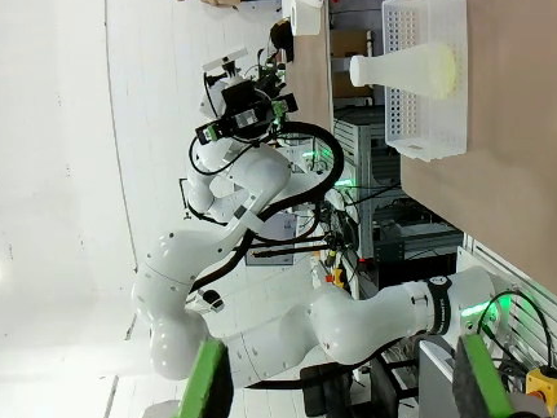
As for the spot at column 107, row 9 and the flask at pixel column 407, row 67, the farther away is the spot at column 107, row 9.
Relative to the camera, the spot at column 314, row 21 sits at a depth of 1.69 meters.
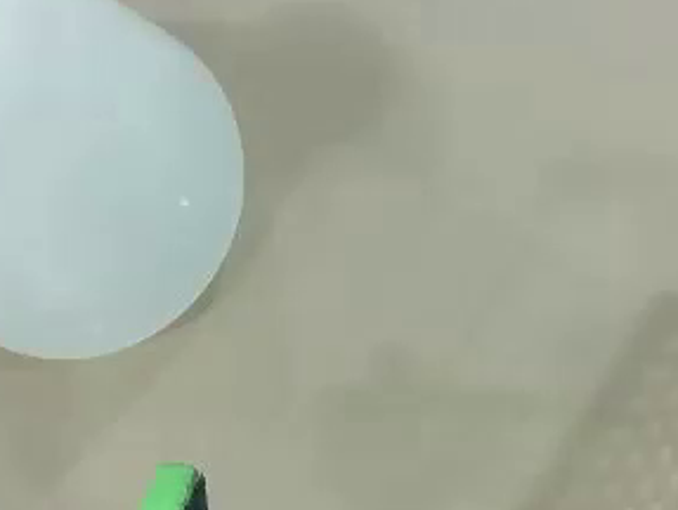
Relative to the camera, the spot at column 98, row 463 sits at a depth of 0.25 meters.
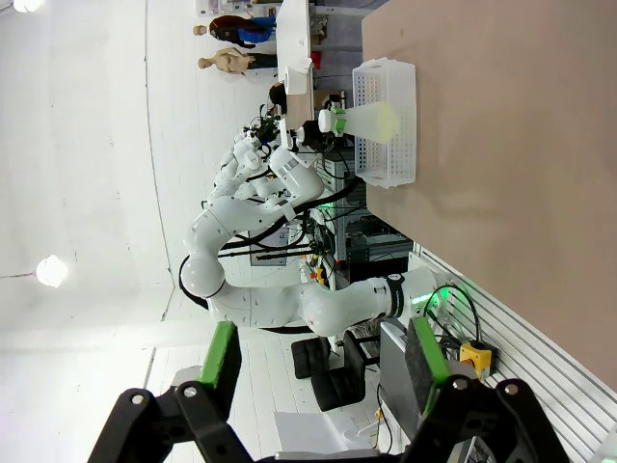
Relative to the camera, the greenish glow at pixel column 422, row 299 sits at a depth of 0.93 meters.
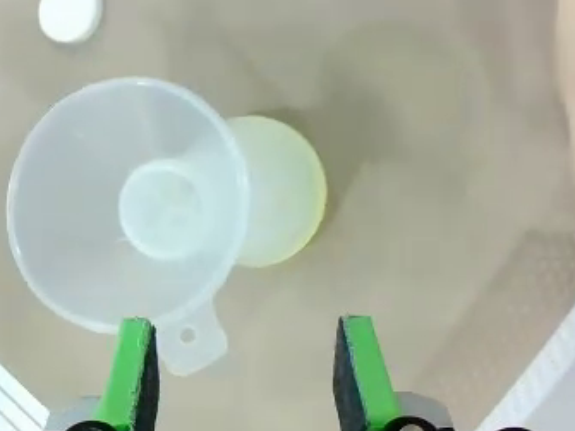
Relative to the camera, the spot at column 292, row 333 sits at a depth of 0.44 meters.
